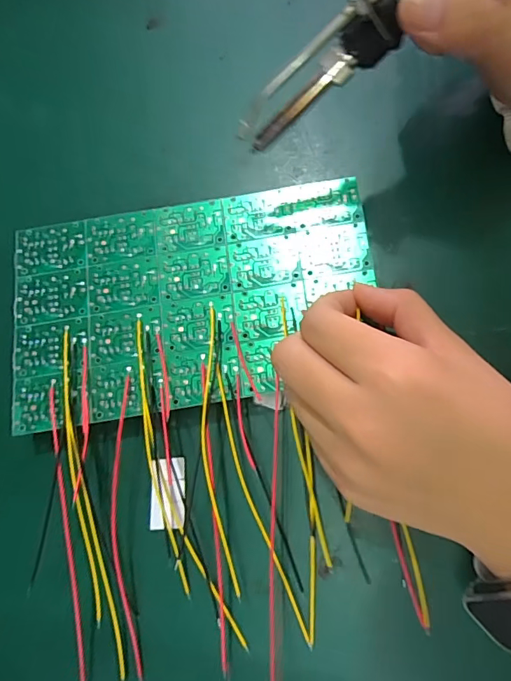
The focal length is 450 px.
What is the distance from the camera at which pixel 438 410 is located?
0.138 m

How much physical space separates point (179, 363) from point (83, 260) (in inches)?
2.89

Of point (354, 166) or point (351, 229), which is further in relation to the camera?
point (354, 166)

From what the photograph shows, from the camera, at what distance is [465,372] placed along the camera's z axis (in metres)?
0.150

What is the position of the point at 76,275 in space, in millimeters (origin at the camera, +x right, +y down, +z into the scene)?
(-83, -33, 244)

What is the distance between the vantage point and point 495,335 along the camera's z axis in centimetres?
20.6

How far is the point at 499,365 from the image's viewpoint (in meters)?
0.203

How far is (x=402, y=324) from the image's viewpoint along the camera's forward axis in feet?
0.600

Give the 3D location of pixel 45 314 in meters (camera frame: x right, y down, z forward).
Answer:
(-0.095, -0.013, 0.243)

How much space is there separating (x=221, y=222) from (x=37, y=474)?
149mm

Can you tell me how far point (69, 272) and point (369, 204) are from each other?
0.156 meters

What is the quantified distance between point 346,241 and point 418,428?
11.1 cm

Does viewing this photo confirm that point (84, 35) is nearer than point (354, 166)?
No

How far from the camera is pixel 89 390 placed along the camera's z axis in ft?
0.754

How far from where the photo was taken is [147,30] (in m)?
0.293

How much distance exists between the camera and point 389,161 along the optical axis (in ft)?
0.786

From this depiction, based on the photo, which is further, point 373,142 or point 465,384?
point 373,142

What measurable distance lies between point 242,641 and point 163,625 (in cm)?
3.5

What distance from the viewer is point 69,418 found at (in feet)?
0.746

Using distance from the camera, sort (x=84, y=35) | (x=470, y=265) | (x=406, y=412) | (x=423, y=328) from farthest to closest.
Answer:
1. (x=84, y=35)
2. (x=470, y=265)
3. (x=423, y=328)
4. (x=406, y=412)

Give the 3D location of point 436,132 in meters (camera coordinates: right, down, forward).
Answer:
(0.104, -0.118, 0.237)

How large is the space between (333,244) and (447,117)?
0.346ft

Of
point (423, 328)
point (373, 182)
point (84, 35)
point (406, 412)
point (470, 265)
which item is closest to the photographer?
point (406, 412)
